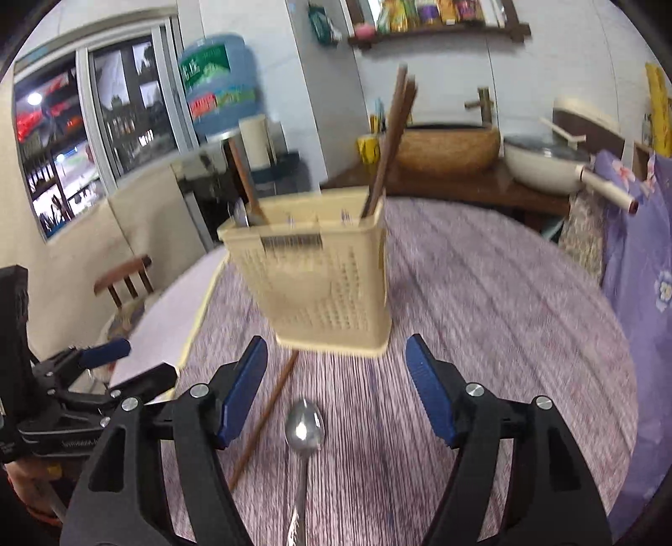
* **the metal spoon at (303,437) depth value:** 19 cm
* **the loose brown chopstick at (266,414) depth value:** 22 cm
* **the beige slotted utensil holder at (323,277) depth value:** 21 cm
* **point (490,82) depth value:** 66 cm
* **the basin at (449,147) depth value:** 59 cm
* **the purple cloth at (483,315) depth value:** 27 cm
